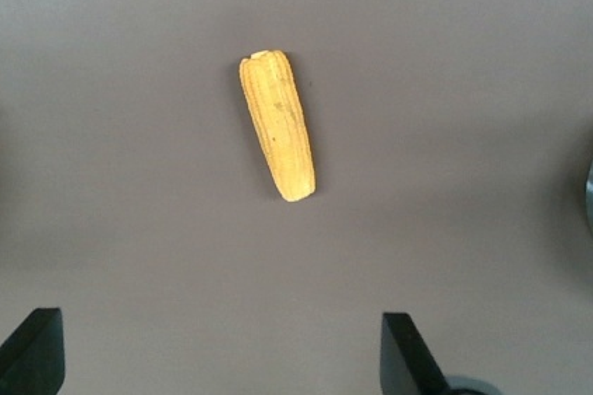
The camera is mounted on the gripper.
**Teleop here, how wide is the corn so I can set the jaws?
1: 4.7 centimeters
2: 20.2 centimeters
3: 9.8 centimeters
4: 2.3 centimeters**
1

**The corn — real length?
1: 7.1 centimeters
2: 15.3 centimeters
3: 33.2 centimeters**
2

